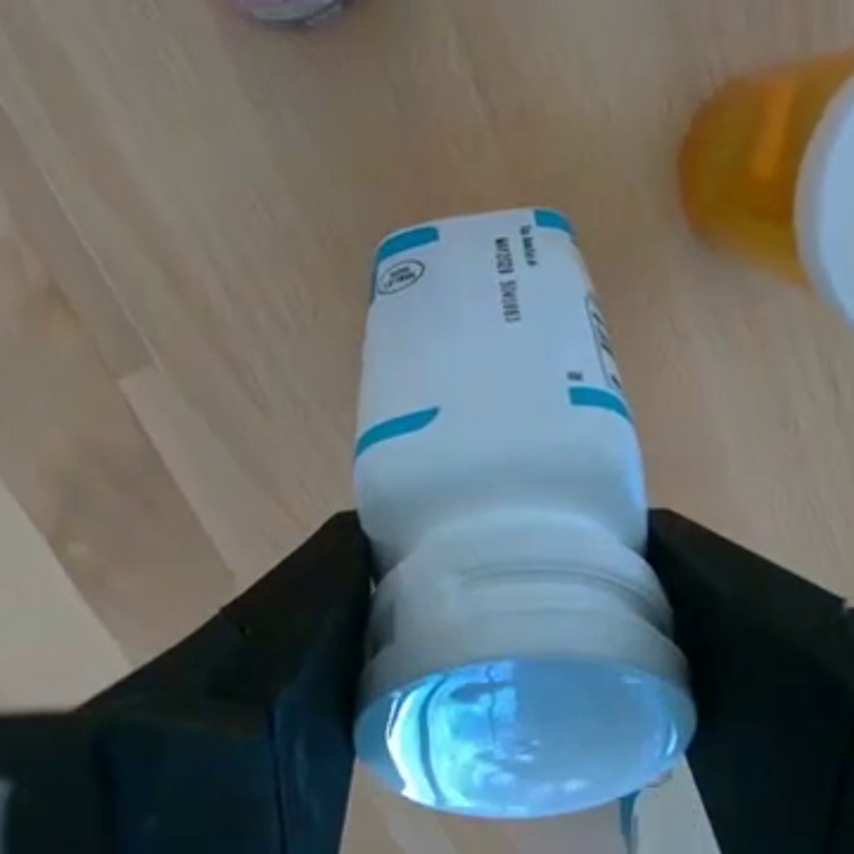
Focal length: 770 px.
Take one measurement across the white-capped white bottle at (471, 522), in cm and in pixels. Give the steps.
True span ≈ 3.5 cm
Endpoints: (374, 543), (643, 486)
Span in pixels = sqrt((643 - 374)^2 + (543 - 486)^2) = 275 px
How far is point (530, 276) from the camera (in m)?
0.12
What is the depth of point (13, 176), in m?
0.20
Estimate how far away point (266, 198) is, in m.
0.16
